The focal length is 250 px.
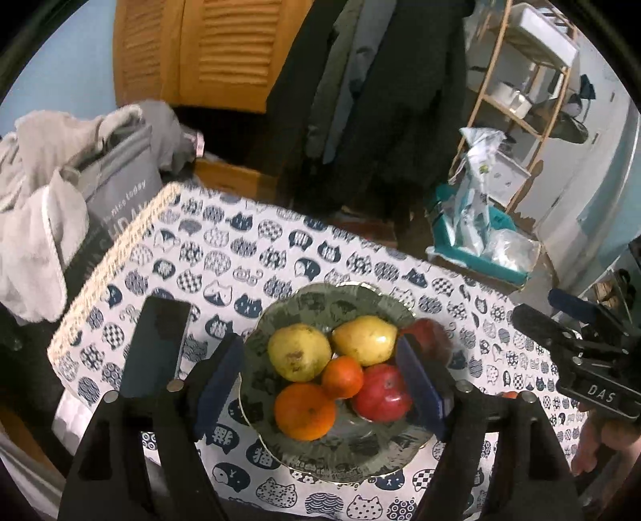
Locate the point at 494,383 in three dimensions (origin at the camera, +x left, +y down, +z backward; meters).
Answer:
(-0.296, 0.191, -0.304)

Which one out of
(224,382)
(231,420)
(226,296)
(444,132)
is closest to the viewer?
(224,382)

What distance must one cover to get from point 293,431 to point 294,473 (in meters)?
0.061

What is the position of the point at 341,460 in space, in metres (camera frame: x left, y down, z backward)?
(-0.026, 0.214, -0.216)

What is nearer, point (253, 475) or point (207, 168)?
point (253, 475)

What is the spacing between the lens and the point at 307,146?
0.533 metres

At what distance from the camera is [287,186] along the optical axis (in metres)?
0.795

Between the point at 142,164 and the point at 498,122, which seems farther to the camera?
the point at 498,122

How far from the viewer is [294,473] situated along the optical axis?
198 millimetres

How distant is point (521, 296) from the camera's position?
1034mm

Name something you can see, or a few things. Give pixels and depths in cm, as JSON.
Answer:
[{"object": "table", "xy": [248, 257], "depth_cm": 36.6}, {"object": "grey bag", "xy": [116, 192], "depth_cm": 31.4}, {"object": "bright red apple", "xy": [383, 393], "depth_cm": 22.8}, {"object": "dark phone", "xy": [156, 349], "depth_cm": 24.6}]

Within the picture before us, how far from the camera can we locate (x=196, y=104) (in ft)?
1.821

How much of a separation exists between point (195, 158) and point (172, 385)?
874 mm

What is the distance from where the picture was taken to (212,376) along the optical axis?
78mm

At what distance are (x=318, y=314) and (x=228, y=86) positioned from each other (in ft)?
2.109

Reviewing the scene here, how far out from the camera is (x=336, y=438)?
0.787 ft

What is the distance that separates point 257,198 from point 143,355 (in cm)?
65.5

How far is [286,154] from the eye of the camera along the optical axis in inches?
21.64
